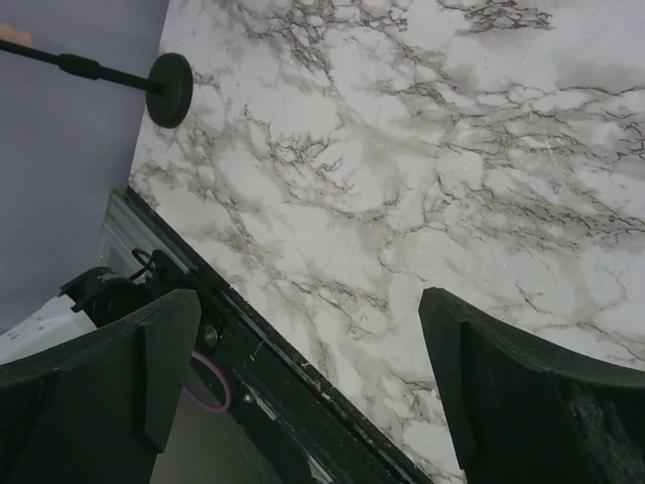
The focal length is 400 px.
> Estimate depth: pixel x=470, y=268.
33.2 cm.
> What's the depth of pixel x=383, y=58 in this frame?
37.6 cm.
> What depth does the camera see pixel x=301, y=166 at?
44.3 cm.
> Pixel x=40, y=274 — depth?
71.7 cm.
